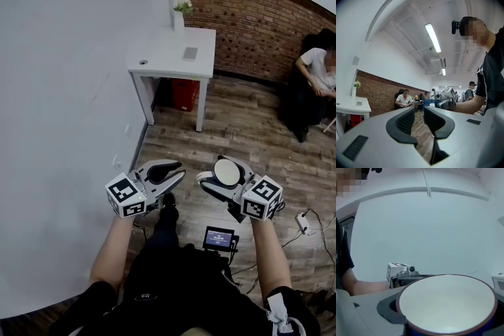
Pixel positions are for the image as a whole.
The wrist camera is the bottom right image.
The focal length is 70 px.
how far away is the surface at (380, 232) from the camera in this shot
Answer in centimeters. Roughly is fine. 77 cm.
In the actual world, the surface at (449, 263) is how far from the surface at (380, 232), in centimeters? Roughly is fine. 76 cm.
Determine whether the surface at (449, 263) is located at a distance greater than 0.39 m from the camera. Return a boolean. True
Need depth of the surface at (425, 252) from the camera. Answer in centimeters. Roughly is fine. 71 cm.
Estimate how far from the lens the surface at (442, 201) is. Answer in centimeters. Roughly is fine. 81 cm.
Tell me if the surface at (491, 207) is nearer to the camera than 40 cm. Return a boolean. False
